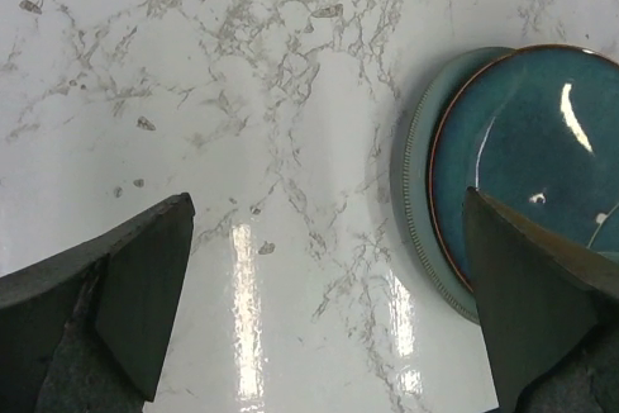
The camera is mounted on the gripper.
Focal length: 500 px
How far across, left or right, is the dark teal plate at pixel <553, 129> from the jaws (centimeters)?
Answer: Right by 18 centimeters.
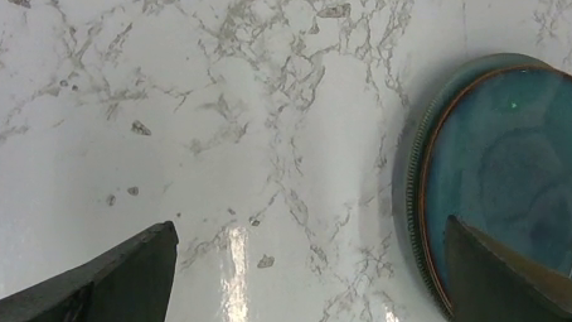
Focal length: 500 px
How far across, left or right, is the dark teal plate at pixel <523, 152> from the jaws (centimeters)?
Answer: Right by 16 centimeters.
